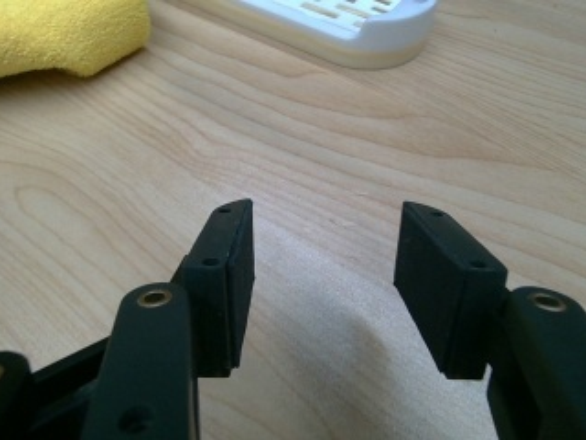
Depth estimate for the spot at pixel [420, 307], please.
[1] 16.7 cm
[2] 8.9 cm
[2] 8.9 cm
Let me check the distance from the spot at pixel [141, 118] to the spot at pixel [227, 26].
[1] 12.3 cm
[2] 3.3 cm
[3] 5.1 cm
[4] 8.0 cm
[4] 8.0 cm
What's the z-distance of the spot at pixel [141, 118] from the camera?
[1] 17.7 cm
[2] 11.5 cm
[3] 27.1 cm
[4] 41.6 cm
[1] 17.7 cm
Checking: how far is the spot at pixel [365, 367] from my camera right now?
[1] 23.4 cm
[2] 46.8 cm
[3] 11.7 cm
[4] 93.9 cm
[3] 11.7 cm
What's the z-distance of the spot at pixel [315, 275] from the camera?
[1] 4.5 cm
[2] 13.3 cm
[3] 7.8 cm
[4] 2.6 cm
[2] 13.3 cm
